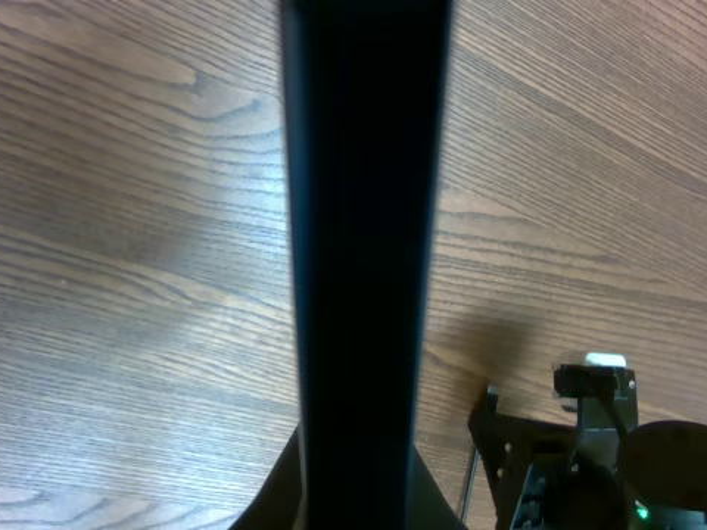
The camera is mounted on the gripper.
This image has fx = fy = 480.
(1) Which of these is closer to the viewer: point (199, 158) or point (678, 283)?
Solution: point (199, 158)
(2) What is the depth value of point (65, 64)?
Solution: 10.3 inches
(3) Tell me if point (229, 465) is nearer to the camera than 6 inches. (yes/no)
Solution: no
